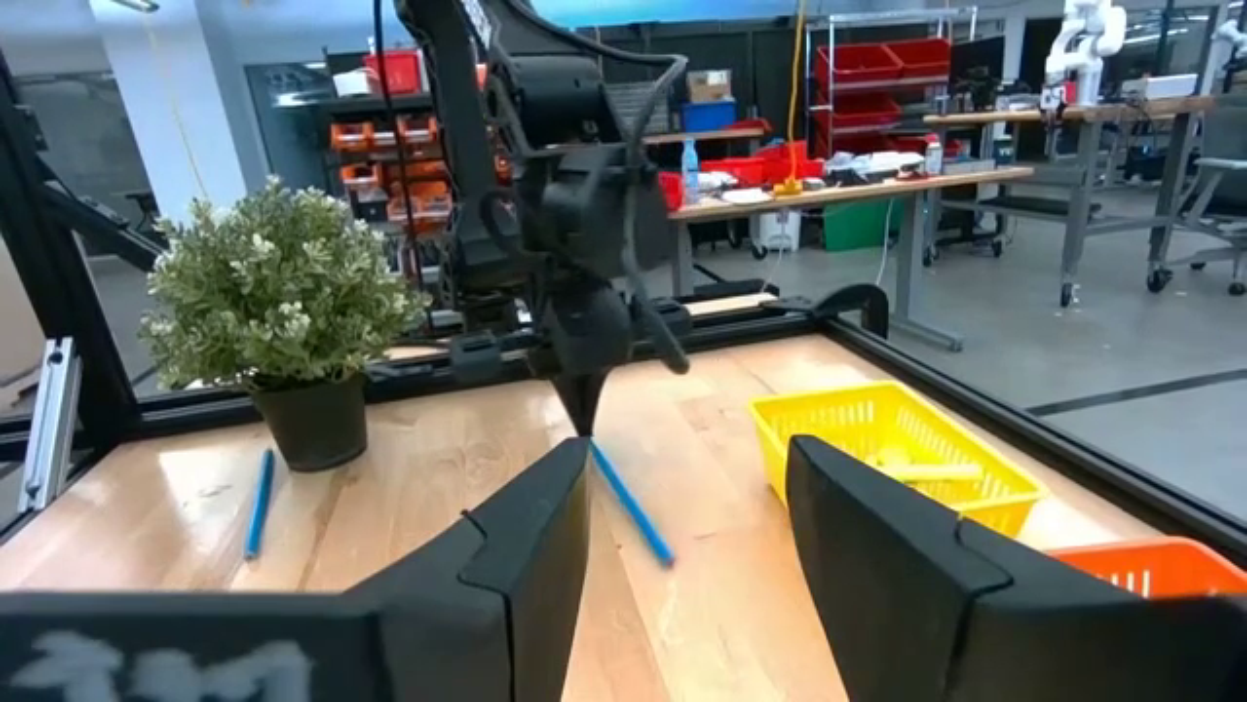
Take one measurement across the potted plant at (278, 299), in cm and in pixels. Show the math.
Actual size ≈ 15.9 cm
Endpoints: (242, 387), (324, 194)
Size in pixels = sqrt((324 - 242)^2 + (387 - 194)^2) = 210 px
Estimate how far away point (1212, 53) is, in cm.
323.1
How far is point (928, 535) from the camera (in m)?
0.068
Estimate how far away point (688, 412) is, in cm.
55.9
